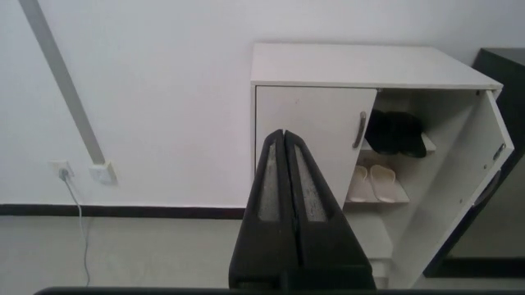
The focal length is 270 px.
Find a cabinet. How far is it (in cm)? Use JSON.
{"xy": [369, 65], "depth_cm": 54.0}
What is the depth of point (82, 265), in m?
0.927
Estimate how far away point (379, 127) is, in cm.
68.6
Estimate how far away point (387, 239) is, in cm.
88.1
